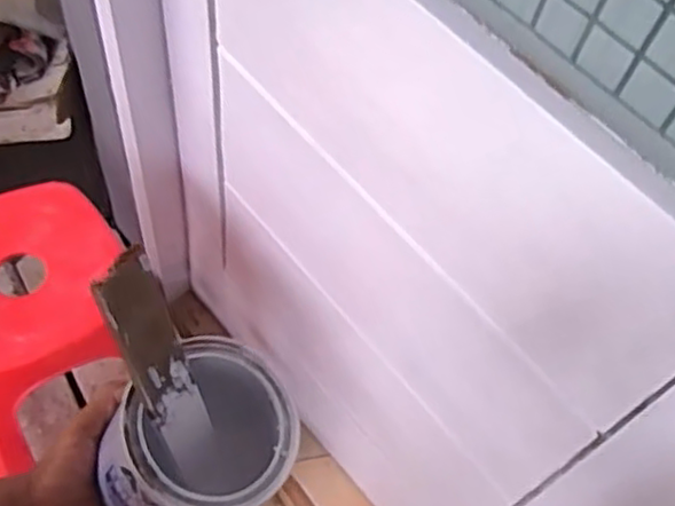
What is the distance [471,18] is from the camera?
22.59 inches

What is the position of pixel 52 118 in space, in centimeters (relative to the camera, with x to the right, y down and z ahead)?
(-47.7, -22.6, 127.5)

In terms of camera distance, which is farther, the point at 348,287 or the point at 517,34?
the point at 348,287

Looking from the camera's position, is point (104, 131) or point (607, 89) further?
point (104, 131)

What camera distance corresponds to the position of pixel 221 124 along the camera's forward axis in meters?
1.031

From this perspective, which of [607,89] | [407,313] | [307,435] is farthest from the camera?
[307,435]

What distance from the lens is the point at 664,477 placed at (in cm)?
64.9

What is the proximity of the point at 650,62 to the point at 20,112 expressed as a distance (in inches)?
42.56

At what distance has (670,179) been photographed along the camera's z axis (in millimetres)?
512

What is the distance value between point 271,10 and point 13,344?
19.16 inches

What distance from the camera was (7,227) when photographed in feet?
3.230

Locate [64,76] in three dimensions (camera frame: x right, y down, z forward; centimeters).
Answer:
(-46.3, -30.1, 129.6)

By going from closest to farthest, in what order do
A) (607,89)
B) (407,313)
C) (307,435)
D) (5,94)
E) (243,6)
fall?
(607,89), (243,6), (407,313), (5,94), (307,435)

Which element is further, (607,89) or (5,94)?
(5,94)

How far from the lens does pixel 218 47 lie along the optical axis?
35.96 inches

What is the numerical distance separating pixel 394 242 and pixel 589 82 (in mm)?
427

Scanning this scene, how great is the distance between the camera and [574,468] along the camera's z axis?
2.527 feet

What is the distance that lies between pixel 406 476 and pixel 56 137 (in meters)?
0.830

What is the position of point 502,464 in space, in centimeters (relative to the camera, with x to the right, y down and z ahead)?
(19.1, 24.5, 91.3)

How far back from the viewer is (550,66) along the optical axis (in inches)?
21.35

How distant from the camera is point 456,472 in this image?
1.284 meters

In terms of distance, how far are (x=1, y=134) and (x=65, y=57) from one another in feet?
0.558

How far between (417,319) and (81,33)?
780 mm
